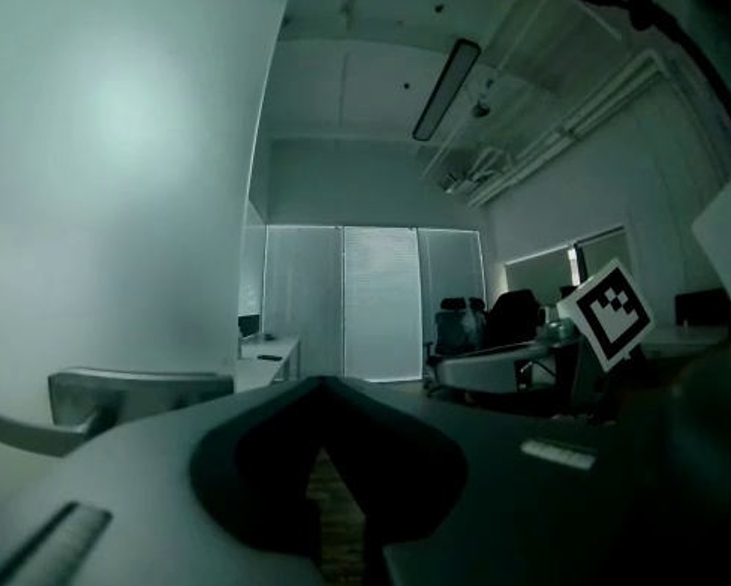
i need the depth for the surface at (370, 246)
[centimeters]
324.7 centimeters.
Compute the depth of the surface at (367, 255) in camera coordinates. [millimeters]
3237 millimeters.
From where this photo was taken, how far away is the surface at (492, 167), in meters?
2.928 meters.
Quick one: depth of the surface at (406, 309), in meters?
3.315 meters.
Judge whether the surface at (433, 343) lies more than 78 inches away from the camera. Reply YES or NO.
YES.
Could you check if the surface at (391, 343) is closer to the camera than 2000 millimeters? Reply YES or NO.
NO.
